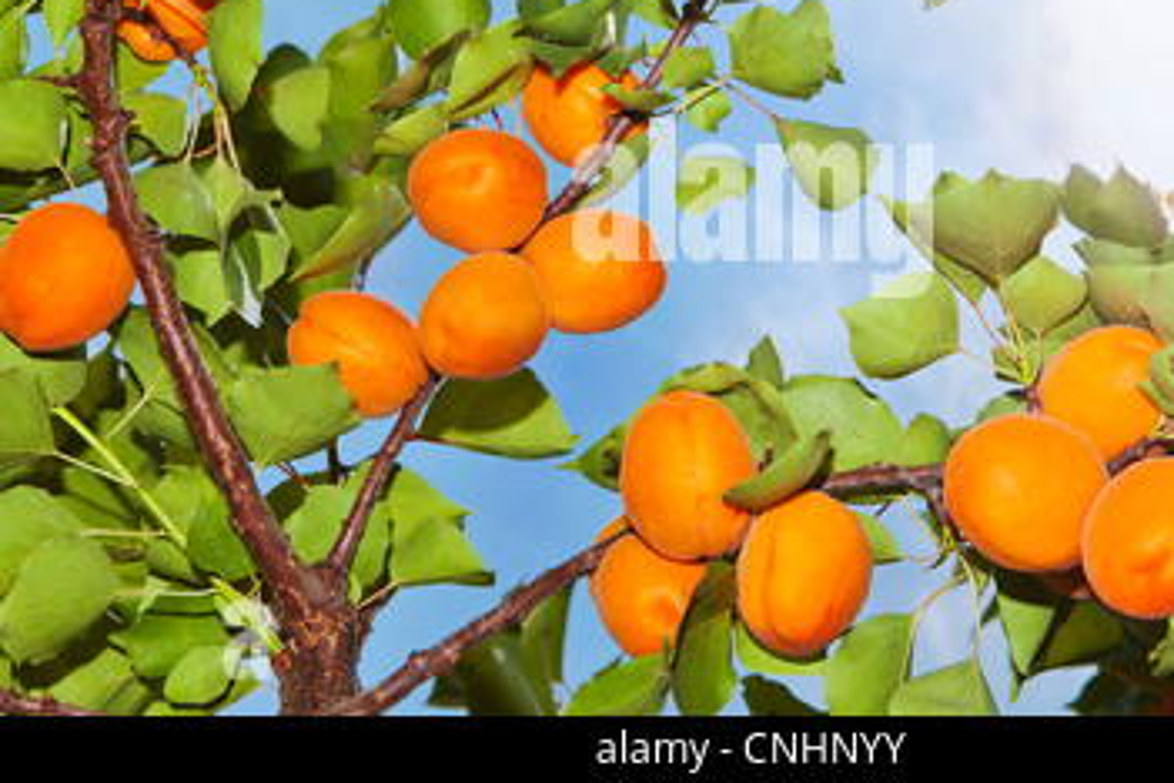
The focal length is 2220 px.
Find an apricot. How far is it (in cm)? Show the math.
Pixel: (683, 476)
Edges: (680, 393), (690, 557)
Apparent size = √((690 − 680)² + (557 − 393)²) = 164 px
Physical size ≈ 4.7 cm
Distance from the camera = focal length × physical size / apparent size = 2220 × 4.7 / 164 = 63.6 cm
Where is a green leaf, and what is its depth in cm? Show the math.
Pixel: (985, 222)
Edges: (901, 225), (1058, 219)
Apparent size = √((1058 − 901)² + (225 − 219)²) = 157 px
Physical size ≈ 4.5 cm
Distance from the camera = focal length × physical size / apparent size = 2220 × 4.5 / 157 = 63.6 cm
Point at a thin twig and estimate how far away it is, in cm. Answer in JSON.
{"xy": [694, 18], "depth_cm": 72.7}
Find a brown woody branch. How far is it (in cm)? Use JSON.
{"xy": [172, 329], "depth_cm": 67.5}
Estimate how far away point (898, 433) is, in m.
0.675
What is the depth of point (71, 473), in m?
0.756
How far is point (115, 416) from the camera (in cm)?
75.2
